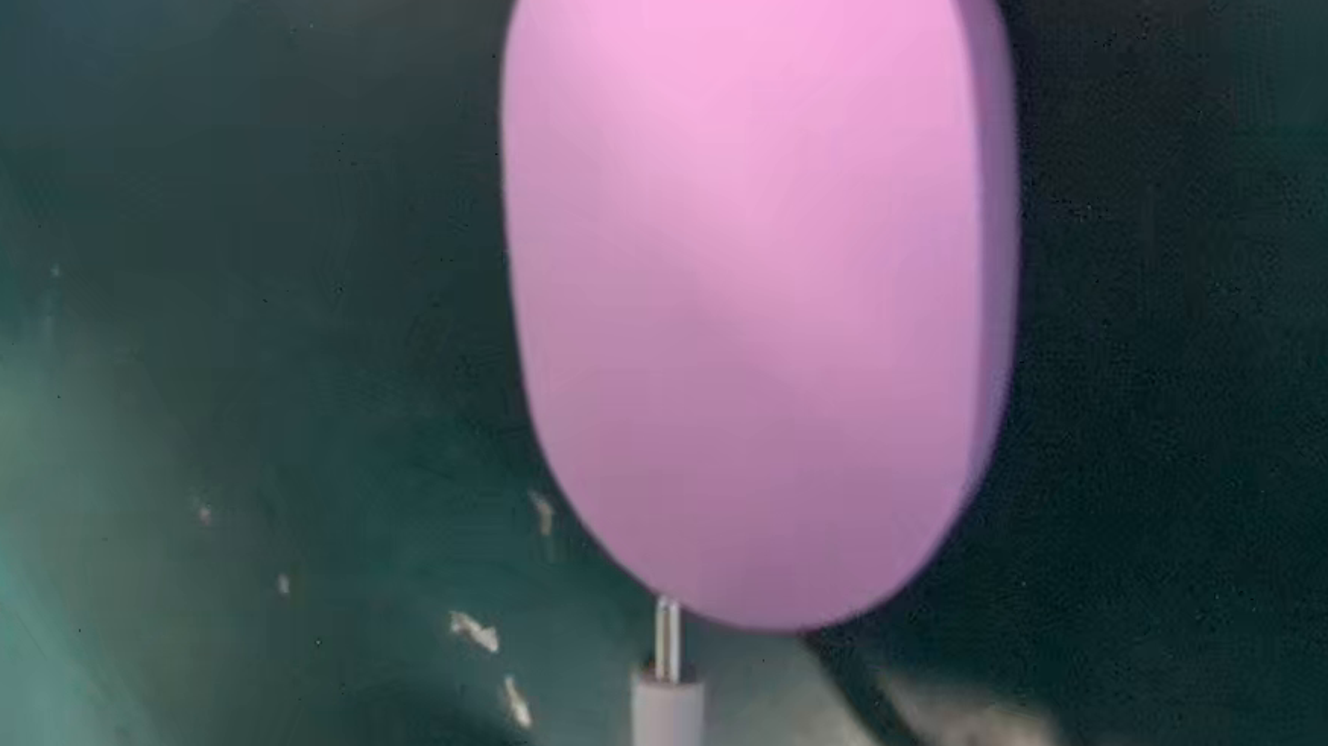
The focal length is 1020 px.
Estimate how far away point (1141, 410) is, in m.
0.091
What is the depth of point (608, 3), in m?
0.082
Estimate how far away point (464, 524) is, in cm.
13.3
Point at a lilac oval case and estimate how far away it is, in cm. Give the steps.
Position in the image: (755, 117)
Edges: (508, 238), (1015, 218)
Size in the image = √((1015 − 508)² + (238 − 218)²) = 507 px
Real size ≈ 4.2 cm
Depth = focal length × real size ÷ size in the image = 1020 × 4.2 ÷ 507 = 8.4 cm
